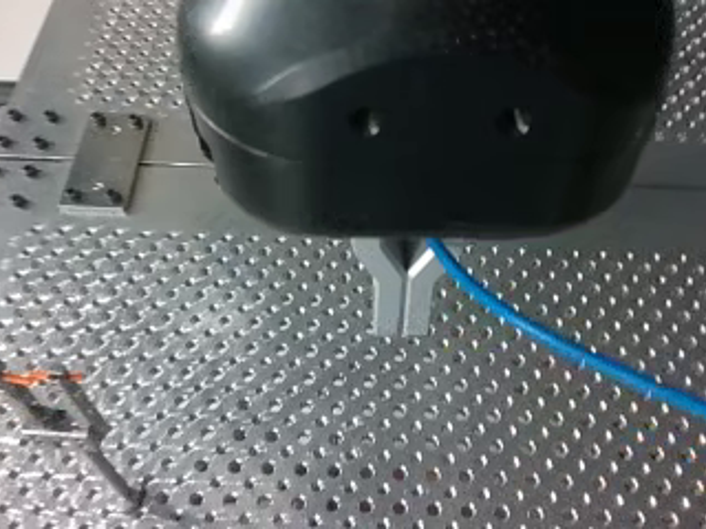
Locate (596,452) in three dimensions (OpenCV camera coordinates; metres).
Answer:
(0.152, 0.118, 0.416)

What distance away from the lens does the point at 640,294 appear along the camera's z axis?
1.580ft

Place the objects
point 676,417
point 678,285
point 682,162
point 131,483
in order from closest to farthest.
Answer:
point 131,483 → point 676,417 → point 678,285 → point 682,162

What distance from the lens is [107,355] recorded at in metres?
0.443

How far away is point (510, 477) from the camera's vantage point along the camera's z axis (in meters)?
0.405

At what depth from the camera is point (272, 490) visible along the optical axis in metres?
0.397

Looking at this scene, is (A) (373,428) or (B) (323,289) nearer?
(A) (373,428)

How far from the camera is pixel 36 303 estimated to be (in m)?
0.468

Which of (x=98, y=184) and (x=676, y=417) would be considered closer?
(x=676, y=417)

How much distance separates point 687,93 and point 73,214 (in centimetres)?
52.7

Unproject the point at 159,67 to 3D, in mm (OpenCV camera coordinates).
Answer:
(-172, -175, 604)

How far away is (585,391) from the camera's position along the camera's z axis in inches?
17.33

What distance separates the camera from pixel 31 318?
1.503 ft

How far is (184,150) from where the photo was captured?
1.801 ft

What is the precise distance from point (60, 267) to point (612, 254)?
0.404 metres

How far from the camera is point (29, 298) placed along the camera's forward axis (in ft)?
1.532

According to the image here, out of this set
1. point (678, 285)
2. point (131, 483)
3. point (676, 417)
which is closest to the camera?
point (131, 483)

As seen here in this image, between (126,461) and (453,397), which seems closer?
(126,461)

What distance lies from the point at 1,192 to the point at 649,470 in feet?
1.640

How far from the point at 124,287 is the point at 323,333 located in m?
0.145

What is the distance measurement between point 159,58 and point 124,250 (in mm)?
211

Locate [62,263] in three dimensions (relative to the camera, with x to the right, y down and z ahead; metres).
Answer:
(-0.209, -0.001, 0.485)

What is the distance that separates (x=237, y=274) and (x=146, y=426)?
0.410 feet
